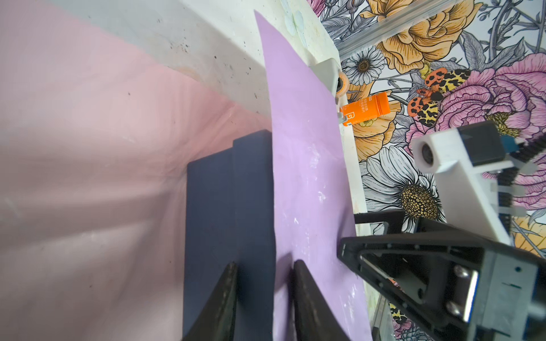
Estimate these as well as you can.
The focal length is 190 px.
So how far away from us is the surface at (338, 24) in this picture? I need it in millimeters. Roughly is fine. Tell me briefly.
Somewhere near 596 millimetres.
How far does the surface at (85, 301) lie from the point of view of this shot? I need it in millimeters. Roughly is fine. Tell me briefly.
The depth is 88 millimetres.
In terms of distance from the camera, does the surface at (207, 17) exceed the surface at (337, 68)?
No.
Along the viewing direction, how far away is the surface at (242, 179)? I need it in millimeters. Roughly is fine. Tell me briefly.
I'd say 99 millimetres.
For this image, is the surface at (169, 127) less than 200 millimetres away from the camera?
Yes.
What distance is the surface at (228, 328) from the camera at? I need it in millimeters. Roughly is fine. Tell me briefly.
74 millimetres from the camera.
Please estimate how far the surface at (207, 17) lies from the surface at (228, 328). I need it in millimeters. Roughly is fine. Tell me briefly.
223 millimetres
